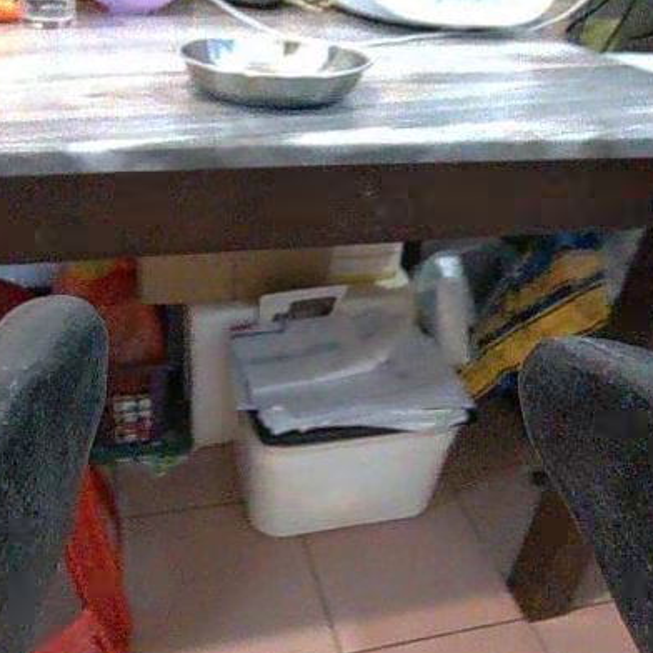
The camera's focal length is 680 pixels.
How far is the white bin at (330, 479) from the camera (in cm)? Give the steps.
Physical size ≈ 29.3 cm
Edge pixels: (240, 474), (433, 485)
Size in pixels = √((433 - 240)² + (485 - 474)²) = 193 px
Distance from the camera = focal length · physical size / size in pixels = 680 · 29.3 / 193 = 103.2 cm
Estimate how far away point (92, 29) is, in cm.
74.1
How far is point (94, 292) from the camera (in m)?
1.033
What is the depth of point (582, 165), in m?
0.528
